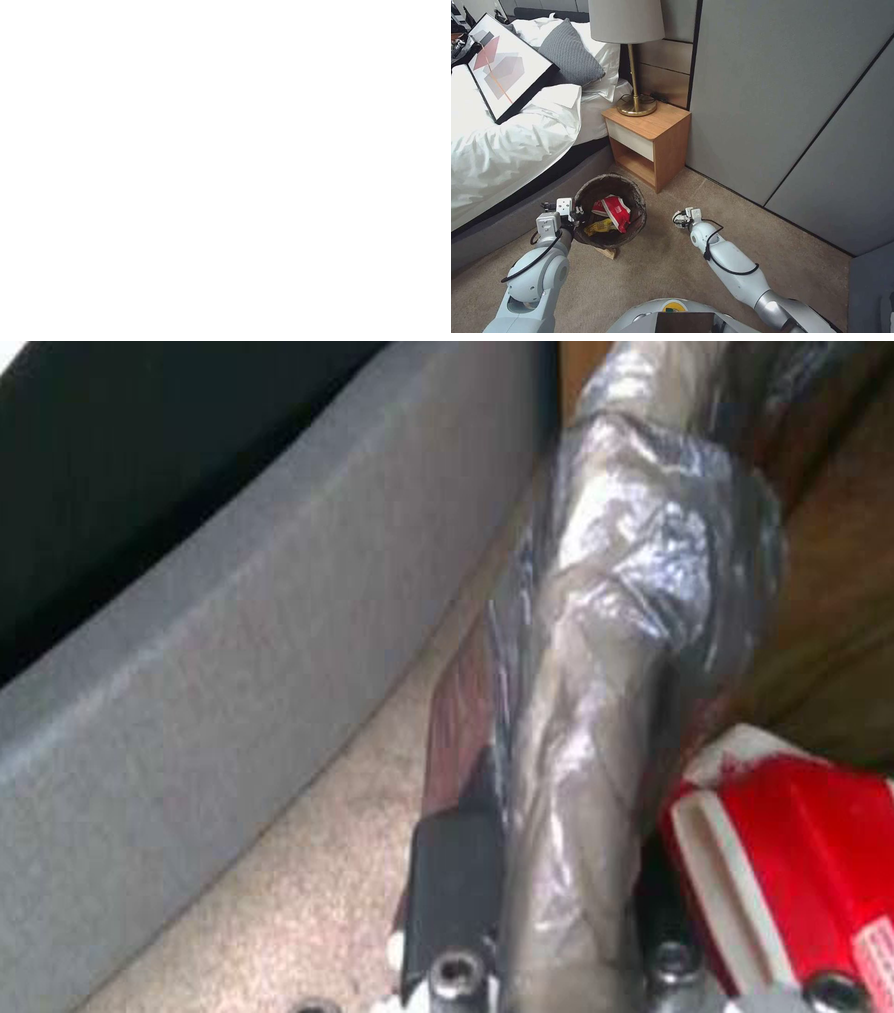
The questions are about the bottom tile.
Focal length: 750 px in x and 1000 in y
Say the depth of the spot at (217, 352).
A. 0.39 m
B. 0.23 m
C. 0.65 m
A
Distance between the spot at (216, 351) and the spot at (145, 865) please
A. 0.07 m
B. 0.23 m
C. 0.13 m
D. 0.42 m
B
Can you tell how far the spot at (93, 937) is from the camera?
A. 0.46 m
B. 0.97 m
A
